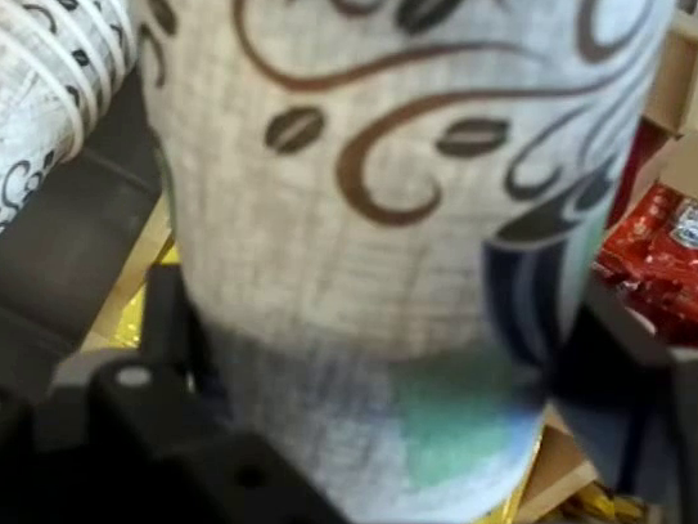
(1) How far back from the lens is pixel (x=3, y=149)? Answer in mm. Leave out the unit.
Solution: 262
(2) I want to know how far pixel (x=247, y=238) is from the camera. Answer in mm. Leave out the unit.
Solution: 115
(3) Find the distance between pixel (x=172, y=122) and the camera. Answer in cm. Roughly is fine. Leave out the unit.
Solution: 11
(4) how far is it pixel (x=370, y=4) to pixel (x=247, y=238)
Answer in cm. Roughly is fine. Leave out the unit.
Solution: 4
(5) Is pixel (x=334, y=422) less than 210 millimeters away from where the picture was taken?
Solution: yes
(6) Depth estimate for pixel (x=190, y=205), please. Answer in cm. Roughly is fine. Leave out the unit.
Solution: 12
